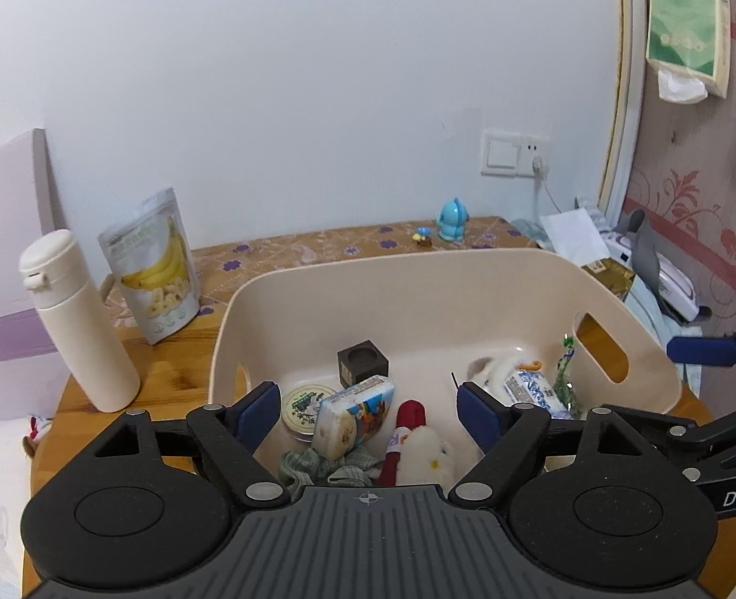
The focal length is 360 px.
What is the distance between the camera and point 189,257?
16.46 inches

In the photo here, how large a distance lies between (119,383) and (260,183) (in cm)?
38.5

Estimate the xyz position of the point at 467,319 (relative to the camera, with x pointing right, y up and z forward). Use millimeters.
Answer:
(96, -19, 335)

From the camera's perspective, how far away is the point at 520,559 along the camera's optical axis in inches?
1.60

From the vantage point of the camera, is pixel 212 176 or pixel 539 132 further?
pixel 539 132

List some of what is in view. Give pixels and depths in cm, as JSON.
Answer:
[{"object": "blue figurine", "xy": [452, 222], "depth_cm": 56.4}, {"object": "dark wooden cube", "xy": [362, 362], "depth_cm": 29.6}, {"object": "beige plastic bin", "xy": [466, 286], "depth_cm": 31.6}, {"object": "round tin", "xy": [306, 408], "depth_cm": 28.0}, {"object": "banana chip bag", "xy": [154, 267], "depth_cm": 35.1}, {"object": "red hat", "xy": [412, 414], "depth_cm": 27.2}]

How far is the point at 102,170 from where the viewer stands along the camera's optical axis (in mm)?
436

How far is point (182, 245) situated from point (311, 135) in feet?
0.887

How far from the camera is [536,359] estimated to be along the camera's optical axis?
340mm

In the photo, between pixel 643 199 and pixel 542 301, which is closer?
pixel 542 301

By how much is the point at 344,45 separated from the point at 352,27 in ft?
0.111

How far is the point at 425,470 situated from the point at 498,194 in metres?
0.617

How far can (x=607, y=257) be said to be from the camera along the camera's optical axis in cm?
40.8

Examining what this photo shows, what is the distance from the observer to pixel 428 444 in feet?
0.736

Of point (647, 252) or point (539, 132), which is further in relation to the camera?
point (539, 132)

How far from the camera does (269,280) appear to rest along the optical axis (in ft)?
0.876

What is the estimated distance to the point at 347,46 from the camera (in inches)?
17.71

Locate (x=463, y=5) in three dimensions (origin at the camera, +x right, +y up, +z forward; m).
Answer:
(0.163, 0.506, 0.438)
